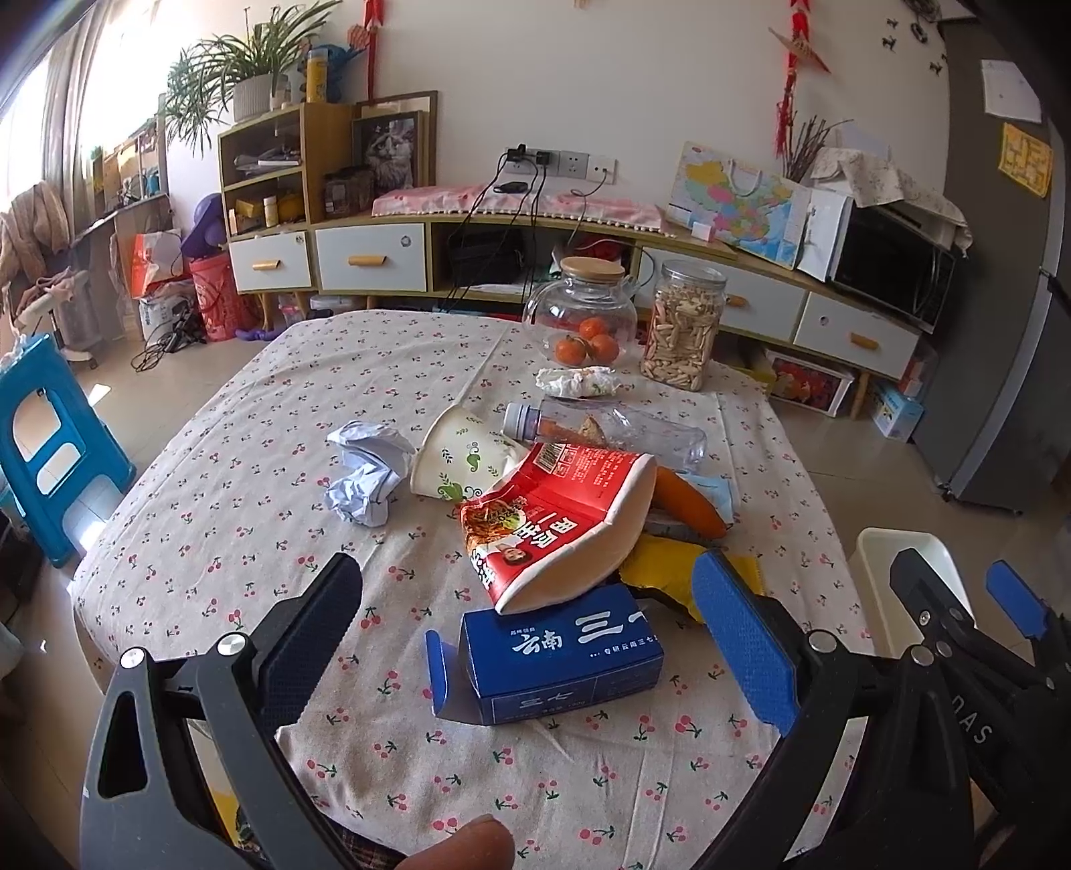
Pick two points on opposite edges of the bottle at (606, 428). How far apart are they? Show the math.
Real size ≈ 18.0 cm
Endpoints: (507, 409), (705, 447)
Apparent size = sqrt((705 - 507)^2 + (447 - 409)^2) = 202 px
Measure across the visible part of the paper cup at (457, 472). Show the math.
Real size ≈ 7.0 cm
Endpoints: (441, 499), (488, 425)
Apparent size = sqrt((488 - 441)^2 + (499 - 425)^2) = 88 px
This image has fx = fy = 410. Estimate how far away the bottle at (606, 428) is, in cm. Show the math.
Depth = focal length * real size / apparent size = 410 * 18.0 / 202 = 36.5 cm
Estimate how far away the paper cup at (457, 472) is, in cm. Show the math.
Depth = focal length * real size / apparent size = 410 * 7.0 / 88 = 32.6 cm
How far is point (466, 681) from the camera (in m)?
0.189
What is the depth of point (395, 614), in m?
0.251
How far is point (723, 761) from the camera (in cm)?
17.4
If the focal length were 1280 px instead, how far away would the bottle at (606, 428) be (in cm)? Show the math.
Depth = focal length * real size / apparent size = 1280 * 18.0 / 202 = 114.1 cm
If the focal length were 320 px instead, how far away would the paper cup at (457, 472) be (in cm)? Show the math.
Depth = focal length * real size / apparent size = 320 * 7.0 / 88 = 25.5 cm
